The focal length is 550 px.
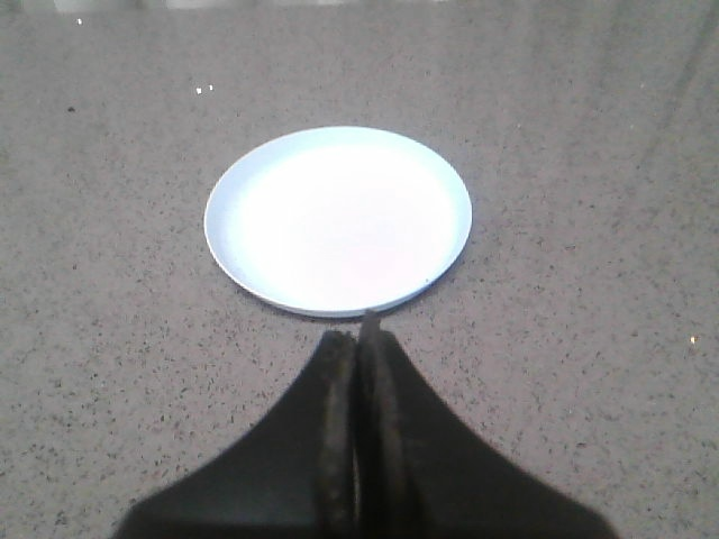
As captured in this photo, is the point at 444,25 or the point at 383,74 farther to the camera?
the point at 444,25

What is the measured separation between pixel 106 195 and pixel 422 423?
1.335 ft

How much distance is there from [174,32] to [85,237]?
317 millimetres

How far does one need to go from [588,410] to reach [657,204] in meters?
0.181

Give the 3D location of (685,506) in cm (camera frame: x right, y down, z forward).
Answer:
(15.4, 12.4, 26.2)

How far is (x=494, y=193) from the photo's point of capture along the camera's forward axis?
416 millimetres

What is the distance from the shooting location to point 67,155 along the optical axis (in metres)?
0.462

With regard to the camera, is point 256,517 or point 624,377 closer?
point 256,517

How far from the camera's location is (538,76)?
0.526 metres

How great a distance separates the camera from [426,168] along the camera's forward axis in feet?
1.380

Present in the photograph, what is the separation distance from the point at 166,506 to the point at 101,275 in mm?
349

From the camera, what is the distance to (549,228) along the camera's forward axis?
1.274ft

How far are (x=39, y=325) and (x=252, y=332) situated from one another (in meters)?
0.133

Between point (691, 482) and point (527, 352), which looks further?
point (527, 352)

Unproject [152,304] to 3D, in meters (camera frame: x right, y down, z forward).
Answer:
(-0.133, 0.038, 0.353)

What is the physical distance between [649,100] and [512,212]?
7.94 inches

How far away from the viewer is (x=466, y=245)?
0.382m

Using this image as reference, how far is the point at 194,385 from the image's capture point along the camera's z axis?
313 millimetres

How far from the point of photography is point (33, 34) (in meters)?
0.619

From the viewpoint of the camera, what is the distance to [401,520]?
0.218ft

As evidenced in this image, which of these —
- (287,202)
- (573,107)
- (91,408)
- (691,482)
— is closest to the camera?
(691,482)

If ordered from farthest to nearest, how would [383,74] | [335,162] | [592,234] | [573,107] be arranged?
1. [383,74]
2. [573,107]
3. [335,162]
4. [592,234]

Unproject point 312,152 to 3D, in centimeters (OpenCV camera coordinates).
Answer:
(-3.8, -7.5, 44.5)
